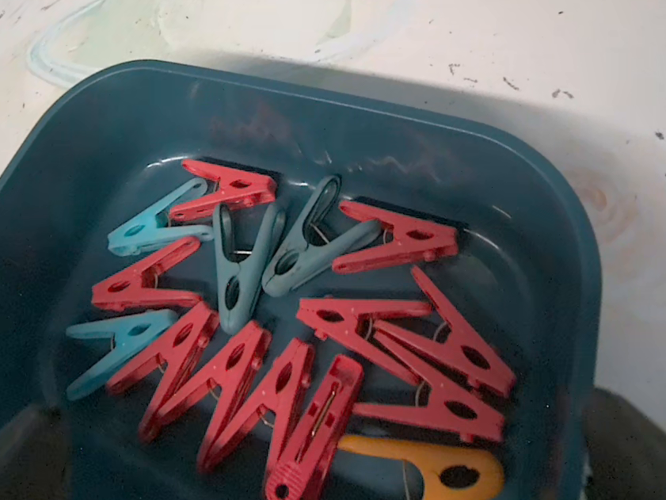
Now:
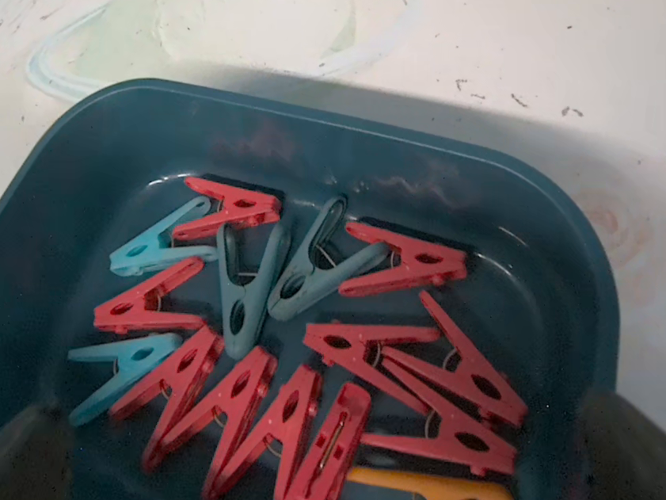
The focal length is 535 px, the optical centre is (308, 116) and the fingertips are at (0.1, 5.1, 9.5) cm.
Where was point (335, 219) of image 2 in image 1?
[329, 198]
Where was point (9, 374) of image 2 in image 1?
[7, 351]
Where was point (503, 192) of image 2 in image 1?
[494, 171]
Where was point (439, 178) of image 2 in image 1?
[431, 158]
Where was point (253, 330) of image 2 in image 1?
[248, 306]
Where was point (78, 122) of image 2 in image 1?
[77, 103]
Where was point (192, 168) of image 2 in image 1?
[190, 150]
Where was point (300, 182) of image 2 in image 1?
[295, 163]
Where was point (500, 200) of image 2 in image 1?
[491, 178]
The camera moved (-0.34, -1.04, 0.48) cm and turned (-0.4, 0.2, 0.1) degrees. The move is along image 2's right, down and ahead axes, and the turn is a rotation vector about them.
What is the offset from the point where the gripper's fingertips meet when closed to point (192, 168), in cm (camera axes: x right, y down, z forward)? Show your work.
Same point in image 1: (190, 150)
Lens distortion: small, but non-square pixels can throw off triangulation
Depth ≈ 30.1 cm
Right of the camera ≈ -6.5 cm
Down from the camera ≈ 2.7 cm
Offset = (right, down, depth) − fingertips = (-6.5, 2.7, 30.1) − (0.1, 5.1, 9.5) = (-6.6, -2.4, 20.6) cm
Between the fingers? no
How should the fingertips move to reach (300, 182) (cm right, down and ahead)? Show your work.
Same point in image 1: (295, 163)
Lens distortion: small, but non-square pixels can throw off triangulation
Depth ≈ 27.5 cm
Right of the camera ≈ -0.4 cm
Down from the camera ≈ 3.2 cm
Offset = (right, down, depth) − fingertips = (-0.4, 3.2, 27.5) − (0.1, 5.1, 9.5) = (-0.5, -1.9, 18.0) cm
Between the fingers? no
